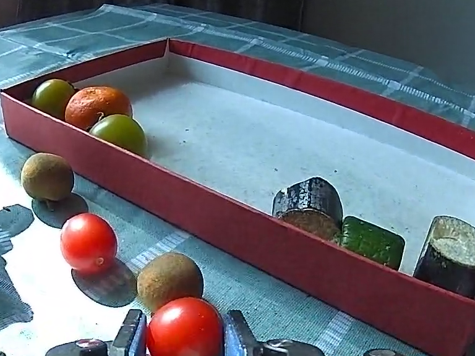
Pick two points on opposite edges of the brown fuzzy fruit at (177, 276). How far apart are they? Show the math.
Actual size ≈ 2.5 cm
Endpoints: (137, 289), (199, 270)
Size in the image = √((199 - 137)² + (289 - 270)²) = 65 px
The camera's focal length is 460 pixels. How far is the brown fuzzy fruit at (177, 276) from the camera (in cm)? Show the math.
Distance = focal length · actual size / size in the image = 460 · 2.5 / 65 = 17.7 cm
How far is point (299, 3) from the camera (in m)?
1.28
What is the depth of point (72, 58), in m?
0.46
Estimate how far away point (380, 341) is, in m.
0.17
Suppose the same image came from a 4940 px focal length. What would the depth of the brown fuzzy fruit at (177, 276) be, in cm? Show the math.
Distance = focal length · actual size / size in the image = 4940 · 2.5 / 65 = 190.0 cm
